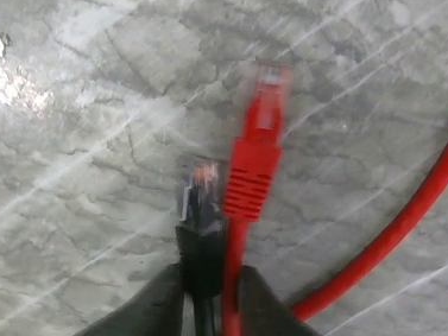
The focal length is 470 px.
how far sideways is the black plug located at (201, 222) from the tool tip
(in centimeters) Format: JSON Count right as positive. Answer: {"right_cm": -0.2}
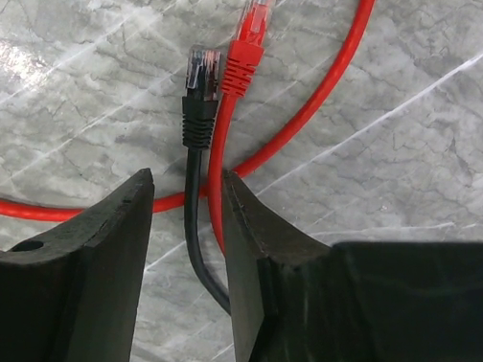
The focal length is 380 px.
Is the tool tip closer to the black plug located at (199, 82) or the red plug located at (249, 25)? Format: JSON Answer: {"value": "black plug"}
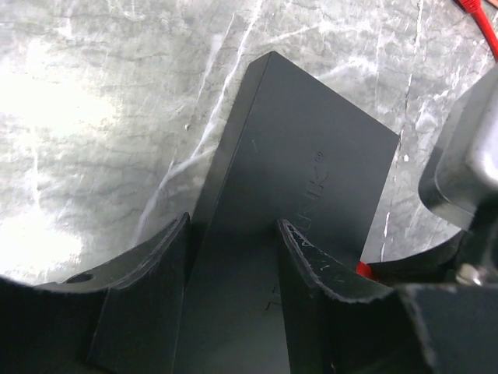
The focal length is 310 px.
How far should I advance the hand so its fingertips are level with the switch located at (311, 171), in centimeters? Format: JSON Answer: {"value_cm": 2.8}
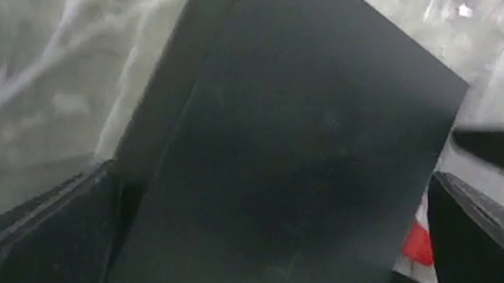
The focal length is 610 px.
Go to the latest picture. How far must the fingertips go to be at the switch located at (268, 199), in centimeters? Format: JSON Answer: {"value_cm": 1.8}
